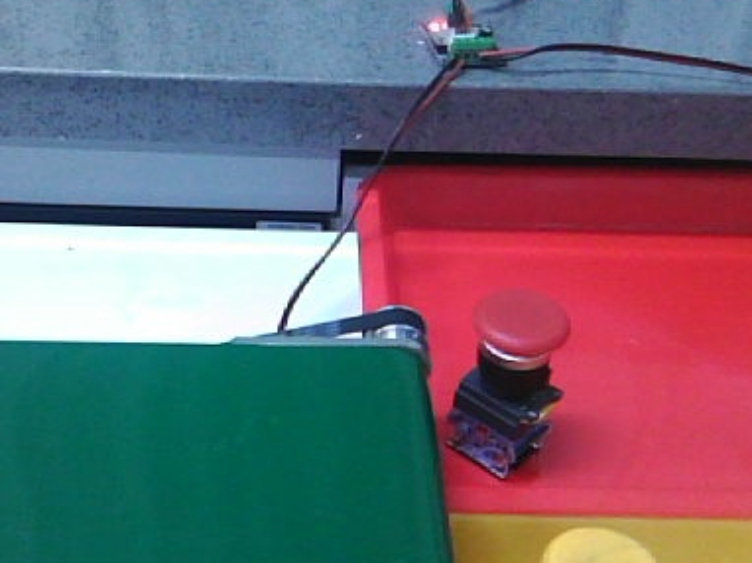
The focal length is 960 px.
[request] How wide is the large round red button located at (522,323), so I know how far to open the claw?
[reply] 3.7 centimetres, roughly.
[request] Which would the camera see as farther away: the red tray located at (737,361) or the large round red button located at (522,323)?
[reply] The red tray sits farther back.
